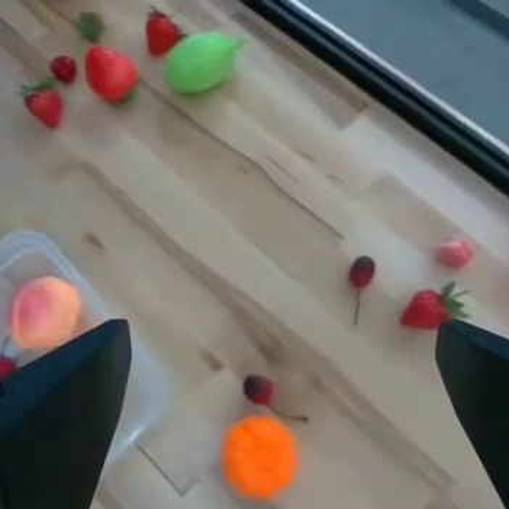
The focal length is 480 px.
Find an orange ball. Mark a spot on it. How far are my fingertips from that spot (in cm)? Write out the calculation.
Where the fingertips would meet: pixel (299, 340), depth ≈ 10.9 cm
Orange ball: pixel (260, 448), depth ≈ 31.3 cm
Forward = object depth - fingertip depth = 31.3 - 10.9 = 20.4 cm
Right of the fingertips ≈ -0.6 cm
Down from the fingertips ≈ 10.7 cm
Distance = √(forward² + right² + down²) = √(20.4² + (-0.6)² + 10.7²) = 23.0 cm
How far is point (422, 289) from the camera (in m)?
0.38
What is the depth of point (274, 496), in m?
0.34
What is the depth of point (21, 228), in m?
0.41
